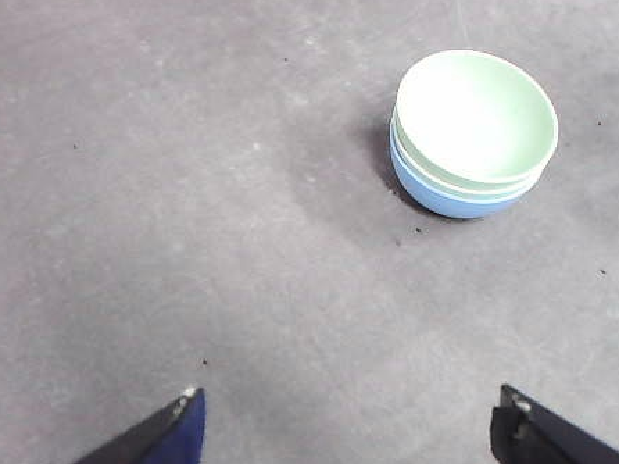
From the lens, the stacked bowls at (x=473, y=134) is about 60 cm away.
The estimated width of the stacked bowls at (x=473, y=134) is 15 cm.
